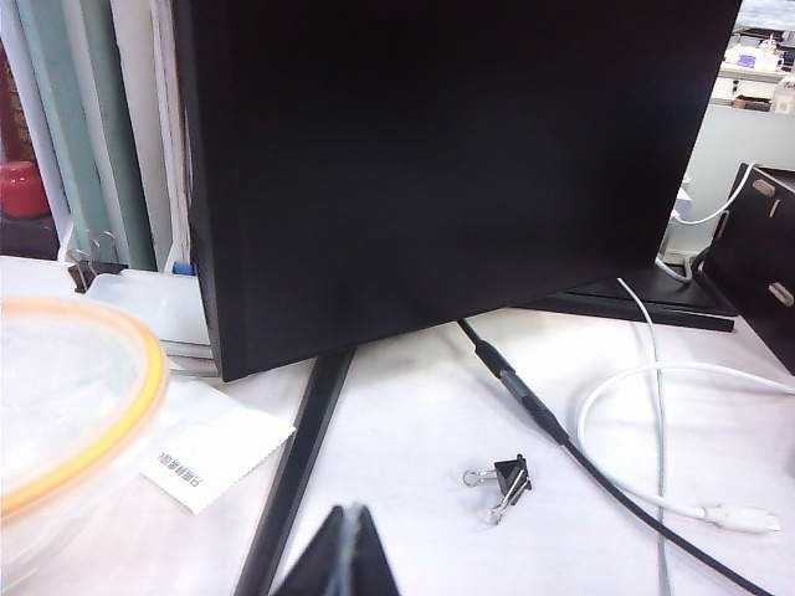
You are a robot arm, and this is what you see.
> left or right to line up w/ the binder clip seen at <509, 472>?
Right, no doubt.
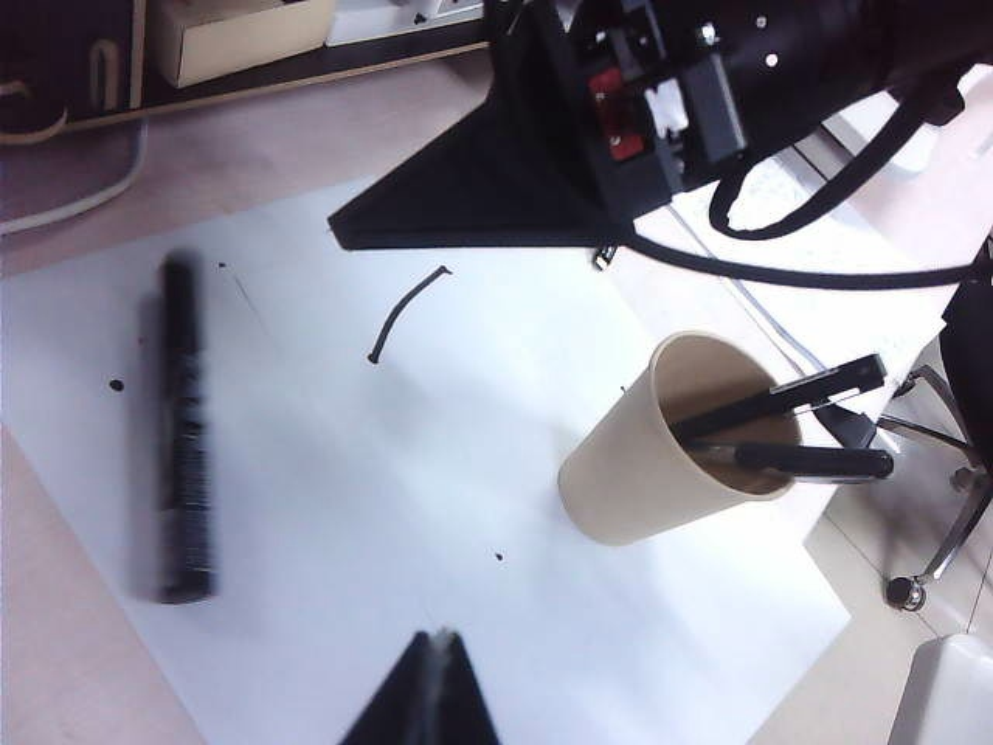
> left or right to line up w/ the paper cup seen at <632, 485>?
Right, no doubt.
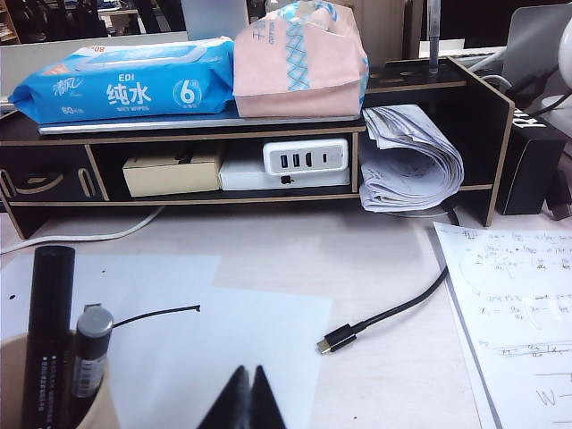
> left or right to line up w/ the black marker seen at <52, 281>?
Left, no doubt.
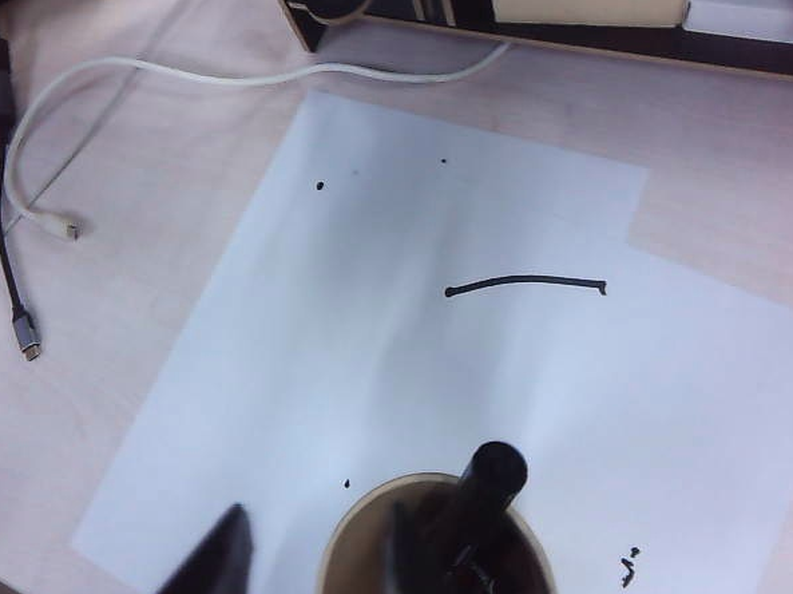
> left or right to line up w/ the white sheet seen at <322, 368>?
Left, no doubt.
